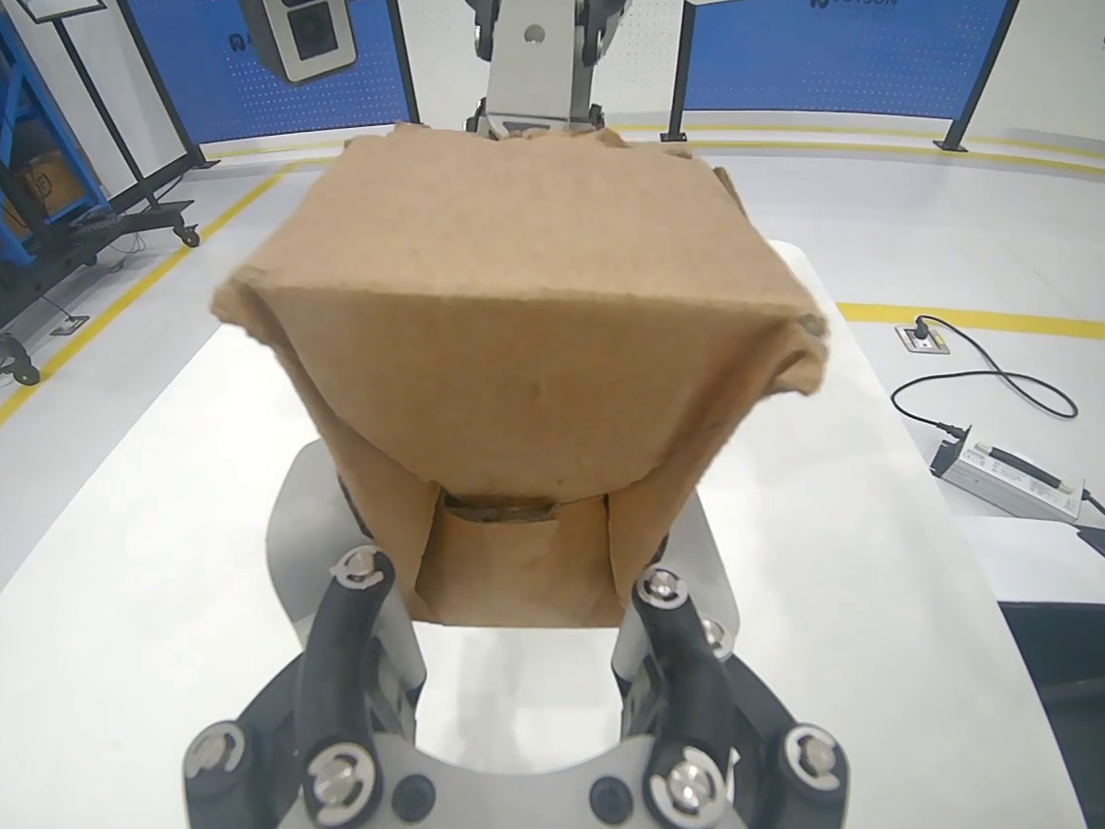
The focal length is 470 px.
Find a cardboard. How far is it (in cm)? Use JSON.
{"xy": [520, 341], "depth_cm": 5.9}
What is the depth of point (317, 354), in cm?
6.1
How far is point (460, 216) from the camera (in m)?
0.067
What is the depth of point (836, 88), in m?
2.266
